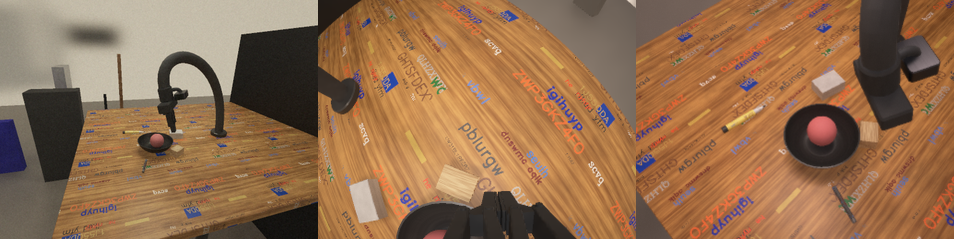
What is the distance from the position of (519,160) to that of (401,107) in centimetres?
23.7

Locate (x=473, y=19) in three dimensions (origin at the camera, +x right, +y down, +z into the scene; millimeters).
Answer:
(-11, -251, 371)

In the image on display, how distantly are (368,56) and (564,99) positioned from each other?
475mm

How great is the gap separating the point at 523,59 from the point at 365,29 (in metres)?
0.487

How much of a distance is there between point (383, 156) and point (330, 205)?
8.14 inches

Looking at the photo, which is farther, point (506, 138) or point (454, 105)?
point (454, 105)

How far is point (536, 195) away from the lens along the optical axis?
24.0cm

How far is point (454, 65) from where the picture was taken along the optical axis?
326 mm

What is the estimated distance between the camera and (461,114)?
0.292 meters

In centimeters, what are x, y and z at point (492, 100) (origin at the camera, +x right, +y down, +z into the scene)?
(2.7, -3.3, 29.6)

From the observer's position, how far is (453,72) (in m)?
0.321

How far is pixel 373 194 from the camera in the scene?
0.762 feet

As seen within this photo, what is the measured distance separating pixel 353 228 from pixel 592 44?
7.475 ft

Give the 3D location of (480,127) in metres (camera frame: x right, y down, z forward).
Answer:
(0.006, 0.012, 0.283)

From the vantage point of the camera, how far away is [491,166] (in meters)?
0.261

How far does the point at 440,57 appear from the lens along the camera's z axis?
1.102ft

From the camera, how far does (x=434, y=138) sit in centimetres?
28.1

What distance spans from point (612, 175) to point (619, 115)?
131mm

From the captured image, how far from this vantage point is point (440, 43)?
1.146 ft
